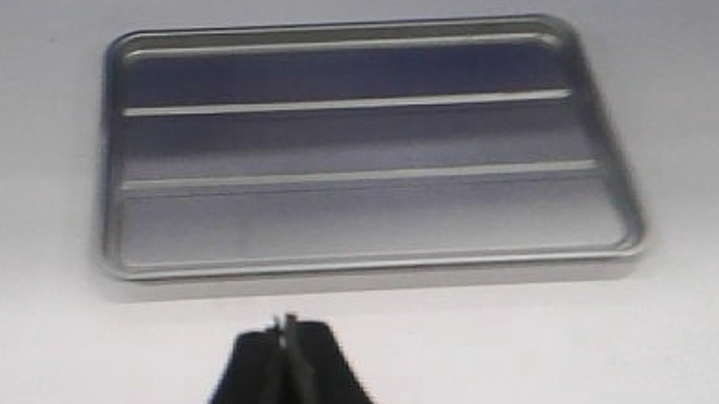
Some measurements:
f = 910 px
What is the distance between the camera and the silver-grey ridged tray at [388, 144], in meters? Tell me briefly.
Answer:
Depth: 0.428 meters.
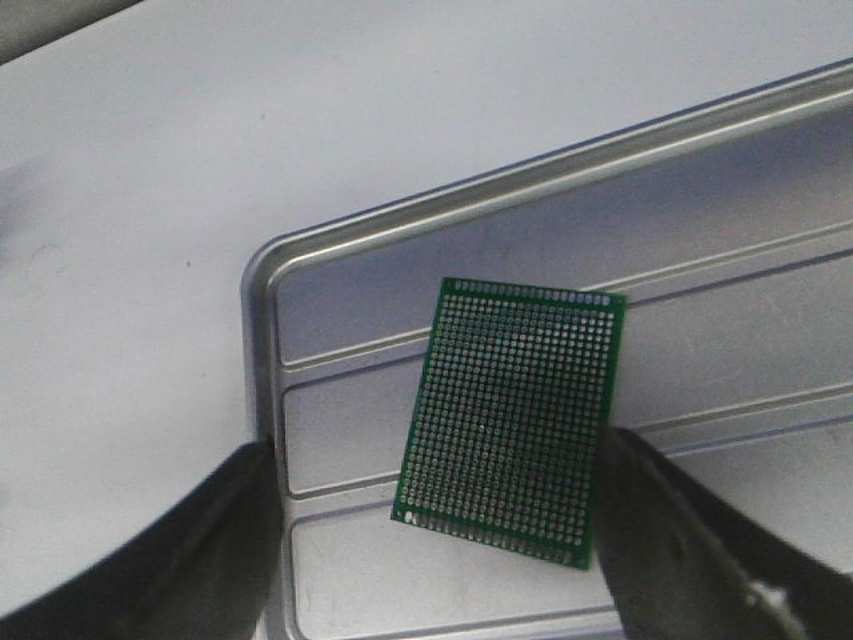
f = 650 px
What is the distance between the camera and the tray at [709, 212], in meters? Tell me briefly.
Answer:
Depth: 0.203 meters.
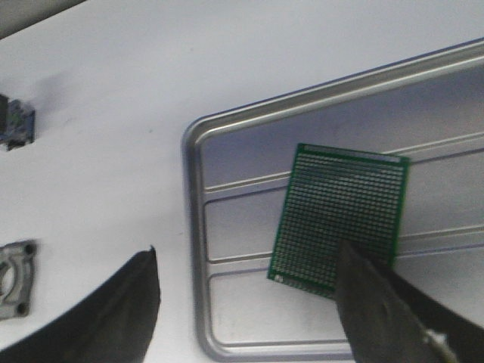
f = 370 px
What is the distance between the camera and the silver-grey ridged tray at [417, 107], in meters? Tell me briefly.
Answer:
Depth: 0.201 meters.
